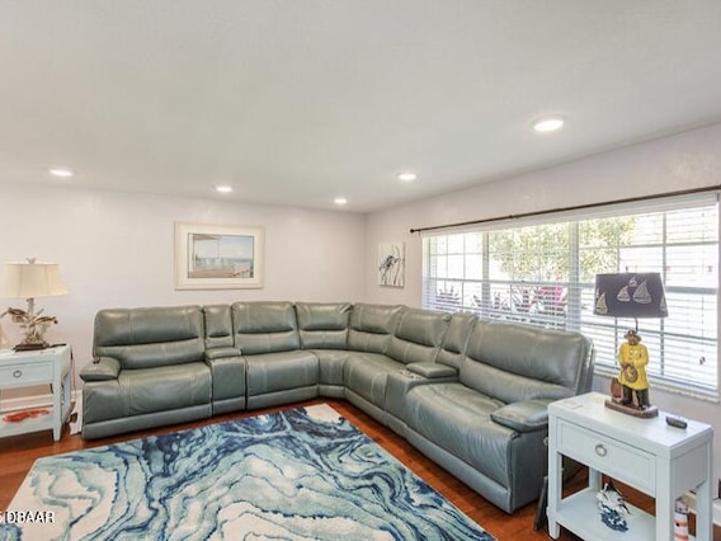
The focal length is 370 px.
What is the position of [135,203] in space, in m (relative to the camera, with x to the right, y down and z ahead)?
(-2.54, -0.75, 4.15)

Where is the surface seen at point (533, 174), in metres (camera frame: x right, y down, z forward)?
(1.48, -0.82, 3.14)

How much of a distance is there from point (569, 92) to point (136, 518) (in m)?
3.18

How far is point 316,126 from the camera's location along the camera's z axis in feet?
7.20

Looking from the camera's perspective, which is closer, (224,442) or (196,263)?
(224,442)

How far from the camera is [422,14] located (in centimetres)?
121

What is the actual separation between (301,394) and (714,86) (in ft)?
12.6

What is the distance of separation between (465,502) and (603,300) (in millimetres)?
1454

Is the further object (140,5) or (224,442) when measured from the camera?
(224,442)

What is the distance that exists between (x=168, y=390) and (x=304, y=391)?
4.31ft

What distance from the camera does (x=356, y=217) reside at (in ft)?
18.2

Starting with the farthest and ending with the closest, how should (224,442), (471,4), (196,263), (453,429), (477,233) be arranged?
(196,263)
(477,233)
(224,442)
(453,429)
(471,4)

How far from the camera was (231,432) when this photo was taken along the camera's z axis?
3.16 m

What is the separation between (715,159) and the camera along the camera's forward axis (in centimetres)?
212

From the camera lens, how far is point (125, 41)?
1364mm

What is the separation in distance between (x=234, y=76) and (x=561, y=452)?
97.9 inches

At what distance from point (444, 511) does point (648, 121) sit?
2.50 meters

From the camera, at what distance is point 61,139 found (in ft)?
7.93

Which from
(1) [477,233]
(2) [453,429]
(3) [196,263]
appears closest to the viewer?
(2) [453,429]

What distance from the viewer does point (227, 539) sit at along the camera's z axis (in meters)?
1.91

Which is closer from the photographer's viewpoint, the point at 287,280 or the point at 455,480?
the point at 455,480

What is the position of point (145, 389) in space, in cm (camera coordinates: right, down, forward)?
(-185, 102, 316)

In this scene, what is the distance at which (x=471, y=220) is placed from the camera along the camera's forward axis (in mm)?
3750
